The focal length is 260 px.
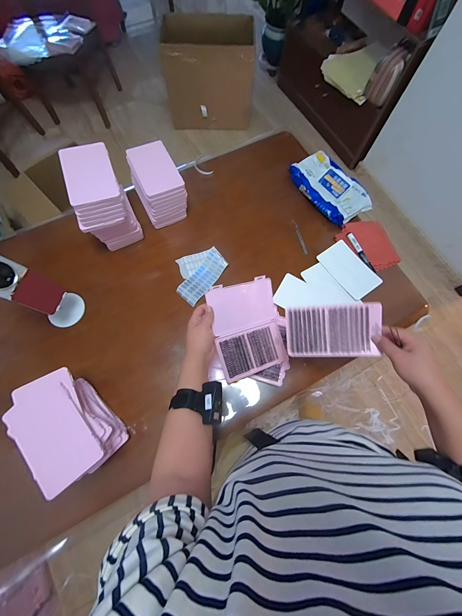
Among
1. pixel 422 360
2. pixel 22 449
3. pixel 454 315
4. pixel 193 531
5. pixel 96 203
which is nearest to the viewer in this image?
pixel 193 531

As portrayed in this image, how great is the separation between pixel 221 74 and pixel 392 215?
1.49 meters

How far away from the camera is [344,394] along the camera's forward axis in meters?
1.50

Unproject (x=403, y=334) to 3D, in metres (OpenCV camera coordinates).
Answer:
(0.300, 0.046, 0.456)

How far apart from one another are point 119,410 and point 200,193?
27.04 inches

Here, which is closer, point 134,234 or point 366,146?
point 134,234

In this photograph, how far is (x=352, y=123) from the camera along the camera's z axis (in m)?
1.73

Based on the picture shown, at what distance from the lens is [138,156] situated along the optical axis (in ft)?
2.40

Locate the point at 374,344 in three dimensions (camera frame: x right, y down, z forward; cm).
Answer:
(27.1, 7.0, 49.4)

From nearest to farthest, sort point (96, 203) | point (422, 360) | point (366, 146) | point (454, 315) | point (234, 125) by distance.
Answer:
point (422, 360) < point (96, 203) < point (454, 315) < point (366, 146) < point (234, 125)

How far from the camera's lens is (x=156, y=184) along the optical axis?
0.72 metres

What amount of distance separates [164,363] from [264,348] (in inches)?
10.82

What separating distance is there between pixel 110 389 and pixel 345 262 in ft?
2.44

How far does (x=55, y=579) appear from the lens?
1.20 meters

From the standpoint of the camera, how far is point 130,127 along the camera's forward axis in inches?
86.11

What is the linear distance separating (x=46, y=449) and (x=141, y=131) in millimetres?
2427

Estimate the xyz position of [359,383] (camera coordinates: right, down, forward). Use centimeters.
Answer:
(73.5, 43.2, 150.3)

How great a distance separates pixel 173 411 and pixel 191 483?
4.47 inches

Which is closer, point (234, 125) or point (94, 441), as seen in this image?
point (94, 441)

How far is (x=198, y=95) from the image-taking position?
6.029ft

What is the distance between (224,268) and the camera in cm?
77.3

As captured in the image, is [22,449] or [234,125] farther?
[234,125]

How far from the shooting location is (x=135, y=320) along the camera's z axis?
29.05 inches
